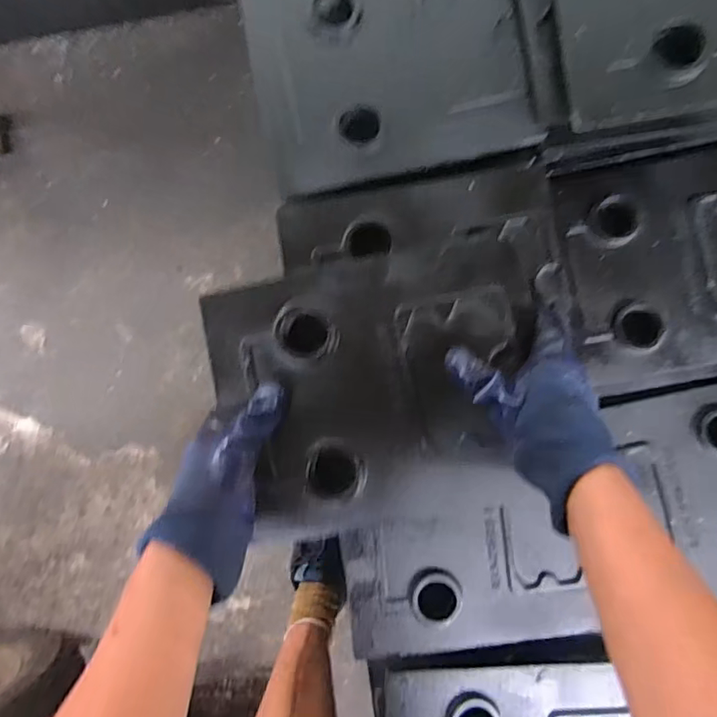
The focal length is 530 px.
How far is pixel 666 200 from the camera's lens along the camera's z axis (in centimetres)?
50.6

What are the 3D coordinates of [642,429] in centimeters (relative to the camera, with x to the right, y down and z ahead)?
(29.6, 7.3, 53.6)

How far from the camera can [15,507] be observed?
3.077 ft

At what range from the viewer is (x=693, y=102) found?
39.3cm

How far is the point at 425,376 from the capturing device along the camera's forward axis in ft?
1.36

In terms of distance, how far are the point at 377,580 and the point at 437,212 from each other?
35.4cm

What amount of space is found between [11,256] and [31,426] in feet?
0.96

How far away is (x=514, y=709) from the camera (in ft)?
1.69

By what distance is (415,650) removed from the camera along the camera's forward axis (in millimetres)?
513

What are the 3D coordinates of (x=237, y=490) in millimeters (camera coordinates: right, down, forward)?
(-89, 98, 403)

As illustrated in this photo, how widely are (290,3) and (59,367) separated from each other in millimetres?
735

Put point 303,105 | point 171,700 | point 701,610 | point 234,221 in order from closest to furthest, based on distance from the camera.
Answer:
point 701,610 → point 171,700 → point 303,105 → point 234,221

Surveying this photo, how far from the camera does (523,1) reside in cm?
44.3

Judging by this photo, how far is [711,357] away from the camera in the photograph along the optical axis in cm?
50.1

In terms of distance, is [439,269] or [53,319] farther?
[53,319]

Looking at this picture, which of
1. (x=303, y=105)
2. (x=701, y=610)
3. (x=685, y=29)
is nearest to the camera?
(x=701, y=610)

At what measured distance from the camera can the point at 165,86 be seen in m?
0.93

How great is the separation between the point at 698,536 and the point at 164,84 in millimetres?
1038

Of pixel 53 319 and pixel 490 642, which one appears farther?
pixel 53 319

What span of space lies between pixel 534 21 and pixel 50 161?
2.810 ft

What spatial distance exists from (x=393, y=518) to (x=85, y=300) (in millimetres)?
675

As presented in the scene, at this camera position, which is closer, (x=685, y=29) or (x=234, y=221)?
(x=685, y=29)

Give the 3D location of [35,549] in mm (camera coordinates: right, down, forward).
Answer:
(-544, 320, 941)
